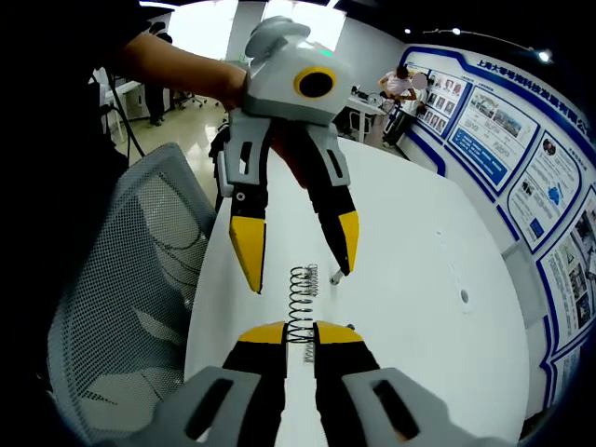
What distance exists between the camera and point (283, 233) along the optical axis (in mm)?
359

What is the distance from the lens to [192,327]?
8.44 inches

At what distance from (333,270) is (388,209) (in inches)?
10.90

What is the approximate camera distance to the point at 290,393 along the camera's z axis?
0.190 m

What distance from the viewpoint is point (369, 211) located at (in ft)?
1.529

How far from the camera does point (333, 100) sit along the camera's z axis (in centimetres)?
12.1

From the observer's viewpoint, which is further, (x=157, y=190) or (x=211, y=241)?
(x=211, y=241)

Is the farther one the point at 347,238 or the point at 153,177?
the point at 153,177

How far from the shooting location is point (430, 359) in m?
0.247

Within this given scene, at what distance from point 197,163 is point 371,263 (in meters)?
1.930

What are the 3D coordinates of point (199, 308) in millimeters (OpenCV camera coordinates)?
(-143, 110, 235)

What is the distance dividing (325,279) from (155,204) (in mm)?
293

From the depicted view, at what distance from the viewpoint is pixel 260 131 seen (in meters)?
0.130

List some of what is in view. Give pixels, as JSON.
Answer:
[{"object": "held spring", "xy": [300, 302]}]

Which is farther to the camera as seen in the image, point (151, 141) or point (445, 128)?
point (445, 128)

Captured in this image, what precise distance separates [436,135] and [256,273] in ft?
11.037

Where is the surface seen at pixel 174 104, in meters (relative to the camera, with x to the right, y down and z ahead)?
(-2.467, -2.451, 2.636)

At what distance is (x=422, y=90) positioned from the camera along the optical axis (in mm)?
2230
